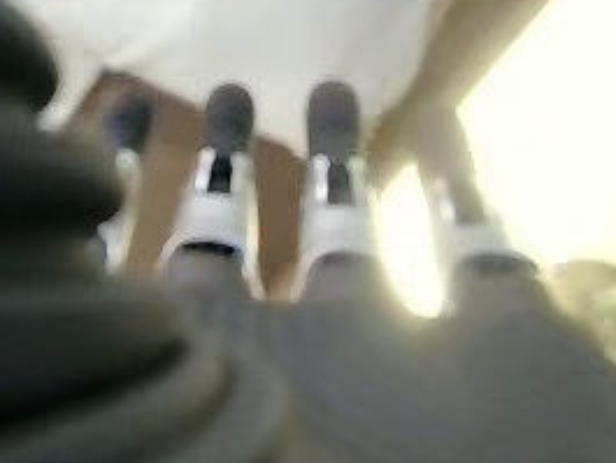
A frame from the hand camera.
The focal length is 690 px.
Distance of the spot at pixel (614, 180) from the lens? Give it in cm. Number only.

45.5

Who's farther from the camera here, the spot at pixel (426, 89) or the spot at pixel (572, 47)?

spot at pixel (572, 47)

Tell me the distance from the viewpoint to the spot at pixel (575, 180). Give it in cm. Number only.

46.1

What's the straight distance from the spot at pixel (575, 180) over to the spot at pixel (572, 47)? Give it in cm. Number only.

8.2

